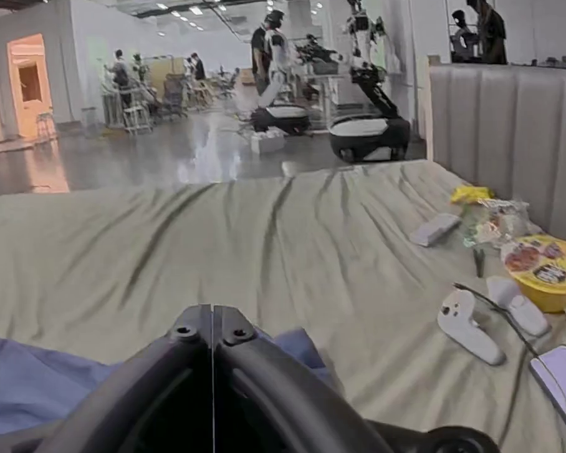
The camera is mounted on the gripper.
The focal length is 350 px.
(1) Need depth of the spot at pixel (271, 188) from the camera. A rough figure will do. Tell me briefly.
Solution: Estimated at 110 centimetres.
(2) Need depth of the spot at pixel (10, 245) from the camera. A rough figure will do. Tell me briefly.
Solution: Estimated at 76 centimetres.
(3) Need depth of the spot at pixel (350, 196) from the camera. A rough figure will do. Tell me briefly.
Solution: Estimated at 101 centimetres.
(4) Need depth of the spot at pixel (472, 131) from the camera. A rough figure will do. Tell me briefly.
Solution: Estimated at 92 centimetres.
